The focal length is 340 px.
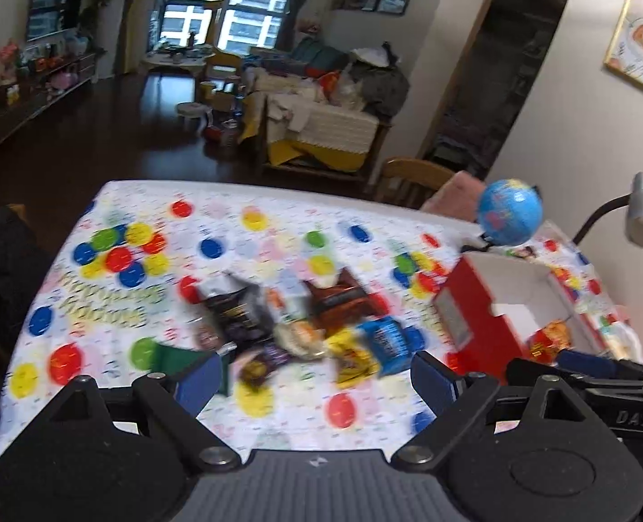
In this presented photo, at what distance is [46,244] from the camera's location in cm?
123.1

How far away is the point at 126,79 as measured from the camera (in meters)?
3.33

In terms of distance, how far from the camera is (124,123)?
7.706ft

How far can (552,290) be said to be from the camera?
56.8 centimetres

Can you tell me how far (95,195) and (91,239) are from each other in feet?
5.09

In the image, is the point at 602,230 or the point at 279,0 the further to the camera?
the point at 279,0

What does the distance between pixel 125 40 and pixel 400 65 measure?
361.8 cm

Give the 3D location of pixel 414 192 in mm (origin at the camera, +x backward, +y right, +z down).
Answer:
(-1104, 314, -233)

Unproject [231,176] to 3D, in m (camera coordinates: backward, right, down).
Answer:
(-2.136, -0.589, -0.564)

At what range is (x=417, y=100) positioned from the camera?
2.08 metres

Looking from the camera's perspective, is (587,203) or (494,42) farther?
(494,42)

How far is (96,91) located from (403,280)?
405.6 centimetres

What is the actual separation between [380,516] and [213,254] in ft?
1.54

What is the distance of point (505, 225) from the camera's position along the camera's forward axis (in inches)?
22.75

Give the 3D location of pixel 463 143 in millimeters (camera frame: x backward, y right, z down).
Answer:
(-3458, 1610, -1348)

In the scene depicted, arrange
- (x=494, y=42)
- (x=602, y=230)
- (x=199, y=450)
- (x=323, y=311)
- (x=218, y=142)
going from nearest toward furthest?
(x=199, y=450), (x=323, y=311), (x=602, y=230), (x=218, y=142), (x=494, y=42)

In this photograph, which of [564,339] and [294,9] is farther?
[294,9]

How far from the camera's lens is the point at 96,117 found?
234.5 centimetres

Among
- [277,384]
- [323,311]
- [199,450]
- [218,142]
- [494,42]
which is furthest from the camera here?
[494,42]

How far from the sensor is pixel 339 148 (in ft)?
6.89

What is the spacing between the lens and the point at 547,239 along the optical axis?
832 mm

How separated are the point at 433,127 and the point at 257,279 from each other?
222.7cm

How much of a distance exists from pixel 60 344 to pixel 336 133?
78.36 inches
